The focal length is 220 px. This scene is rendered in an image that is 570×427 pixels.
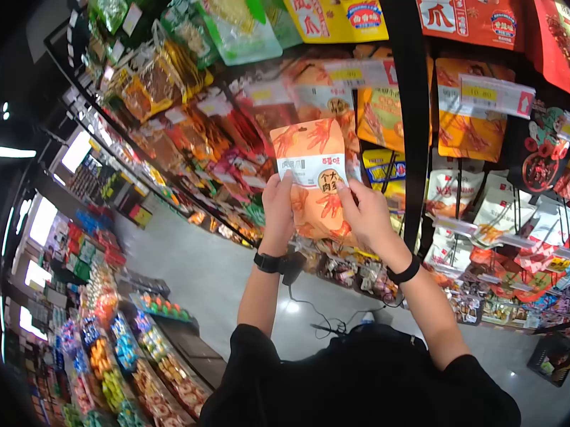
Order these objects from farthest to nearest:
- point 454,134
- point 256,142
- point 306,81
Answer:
point 256,142, point 306,81, point 454,134

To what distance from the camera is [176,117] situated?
1.702 ft

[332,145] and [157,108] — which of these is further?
[157,108]

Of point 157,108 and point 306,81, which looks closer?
point 306,81

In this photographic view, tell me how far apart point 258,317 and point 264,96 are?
0.420 m

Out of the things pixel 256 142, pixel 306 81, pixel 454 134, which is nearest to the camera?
pixel 454 134

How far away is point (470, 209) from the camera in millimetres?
534

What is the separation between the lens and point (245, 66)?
1.662ft

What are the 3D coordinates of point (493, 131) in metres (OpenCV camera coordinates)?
(0.393, -0.159, 0.251)

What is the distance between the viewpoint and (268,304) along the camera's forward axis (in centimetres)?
42.1

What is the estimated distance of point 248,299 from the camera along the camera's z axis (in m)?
0.412

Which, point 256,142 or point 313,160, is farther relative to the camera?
point 256,142

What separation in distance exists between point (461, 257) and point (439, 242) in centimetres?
11.0

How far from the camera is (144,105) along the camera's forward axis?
0.684 m

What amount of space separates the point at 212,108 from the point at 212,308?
75.61 inches

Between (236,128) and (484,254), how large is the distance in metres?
0.956

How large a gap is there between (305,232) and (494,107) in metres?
0.420

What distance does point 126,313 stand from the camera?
134.5 centimetres

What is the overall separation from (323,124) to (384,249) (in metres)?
0.230

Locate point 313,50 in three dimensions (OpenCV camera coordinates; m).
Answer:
(0.056, -0.361, 0.384)

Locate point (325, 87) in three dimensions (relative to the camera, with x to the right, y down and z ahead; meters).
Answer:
(0.081, -0.266, 0.403)

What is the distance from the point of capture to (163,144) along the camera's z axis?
92.0cm

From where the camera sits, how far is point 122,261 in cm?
334.9
